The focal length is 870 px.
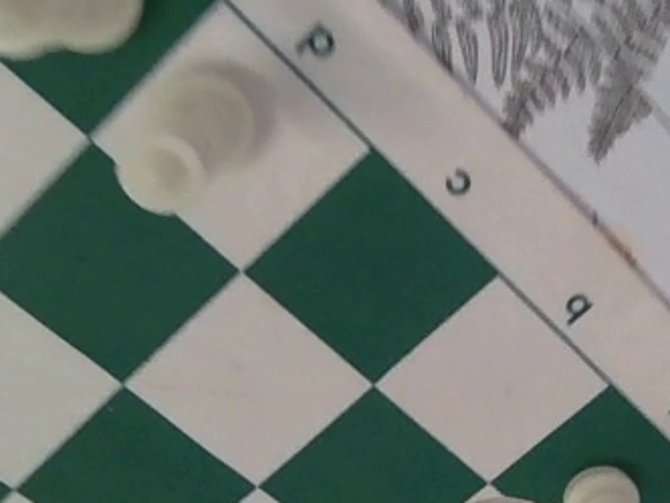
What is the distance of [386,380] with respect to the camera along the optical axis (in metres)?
0.188

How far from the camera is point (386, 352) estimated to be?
18.6cm

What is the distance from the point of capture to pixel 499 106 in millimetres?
168

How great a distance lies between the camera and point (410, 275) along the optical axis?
0.590 ft

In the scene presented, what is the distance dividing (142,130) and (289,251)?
3.5 centimetres

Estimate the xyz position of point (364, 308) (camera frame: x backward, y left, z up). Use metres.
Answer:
(-0.183, -0.007, -0.012)

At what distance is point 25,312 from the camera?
0.188 meters

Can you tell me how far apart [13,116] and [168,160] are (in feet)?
0.170

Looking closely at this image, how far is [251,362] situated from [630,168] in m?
0.089

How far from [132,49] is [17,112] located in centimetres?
2.5

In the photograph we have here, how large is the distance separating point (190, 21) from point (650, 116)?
0.290 feet

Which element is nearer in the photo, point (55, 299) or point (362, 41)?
point (362, 41)

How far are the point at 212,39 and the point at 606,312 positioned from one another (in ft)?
0.311

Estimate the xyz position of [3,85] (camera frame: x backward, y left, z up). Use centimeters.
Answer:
(-17.3, 5.8, 2.9)

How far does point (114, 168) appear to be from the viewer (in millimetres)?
177

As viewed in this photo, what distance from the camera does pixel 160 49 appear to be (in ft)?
0.553

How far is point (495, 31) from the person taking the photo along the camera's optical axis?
0.164m

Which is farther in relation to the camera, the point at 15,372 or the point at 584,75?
the point at 15,372

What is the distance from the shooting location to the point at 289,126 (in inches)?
6.74

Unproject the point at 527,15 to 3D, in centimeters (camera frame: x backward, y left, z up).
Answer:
(-16.2, -3.6, 4.4)

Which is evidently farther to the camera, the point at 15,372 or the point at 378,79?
the point at 15,372
